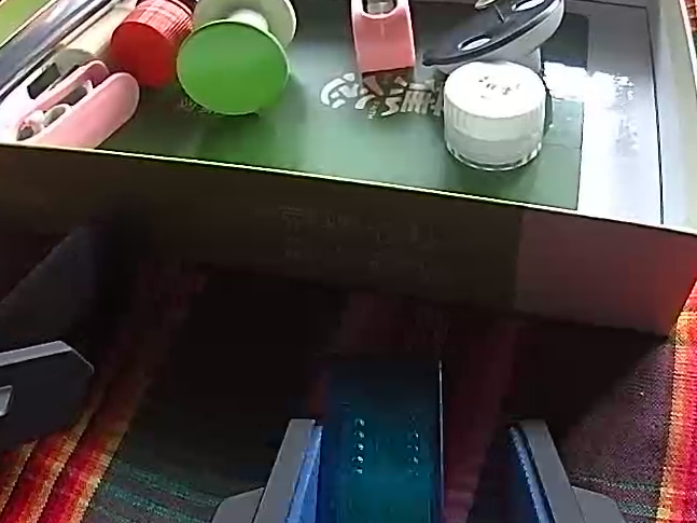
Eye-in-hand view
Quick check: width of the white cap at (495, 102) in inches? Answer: 1.0 in
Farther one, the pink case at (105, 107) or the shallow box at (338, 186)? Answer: The pink case
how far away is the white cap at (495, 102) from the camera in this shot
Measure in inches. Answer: 6.5 in
